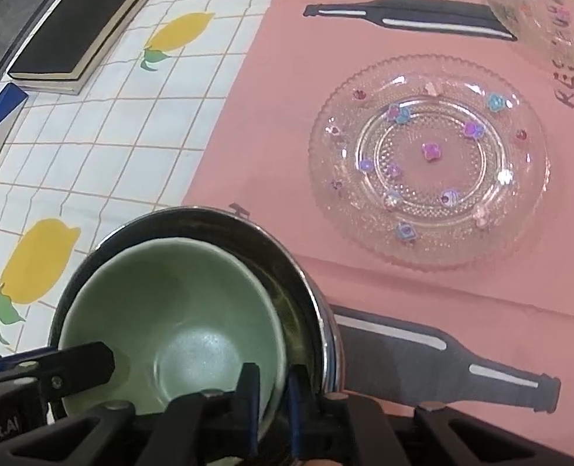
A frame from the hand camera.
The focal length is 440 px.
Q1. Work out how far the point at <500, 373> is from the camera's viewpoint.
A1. 0.205 meters.

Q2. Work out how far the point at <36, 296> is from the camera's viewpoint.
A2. 0.318 meters.

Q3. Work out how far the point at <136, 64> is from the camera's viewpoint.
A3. 0.387 meters.

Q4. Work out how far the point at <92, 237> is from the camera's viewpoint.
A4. 0.320 meters.

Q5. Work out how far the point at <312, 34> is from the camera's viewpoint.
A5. 0.332 meters.

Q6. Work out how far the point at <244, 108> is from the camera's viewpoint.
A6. 0.321 meters.

